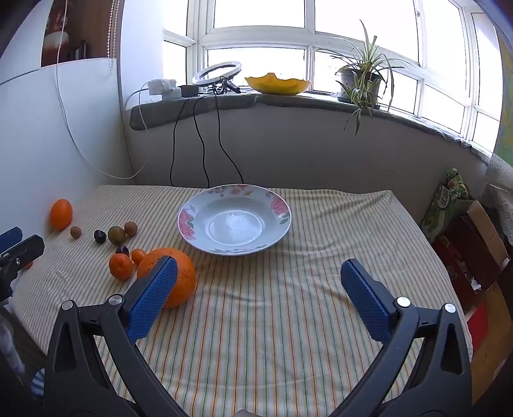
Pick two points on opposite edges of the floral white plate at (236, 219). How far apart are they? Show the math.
True size ≈ 17.3 cm
Edges: (177, 220), (290, 220)
Size in pixels = 290 - 177 = 113 px
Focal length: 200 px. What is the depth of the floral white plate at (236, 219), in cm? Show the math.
Depth = focal length × true size / size in pixels = 200 × 17.3 / 113 = 30.6 cm
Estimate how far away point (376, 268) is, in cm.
23.9
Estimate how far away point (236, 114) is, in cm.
48.8
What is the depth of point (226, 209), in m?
0.35
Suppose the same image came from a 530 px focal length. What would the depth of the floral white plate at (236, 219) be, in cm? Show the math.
Depth = focal length × true size / size in pixels = 530 × 17.3 / 113 = 81.1 cm
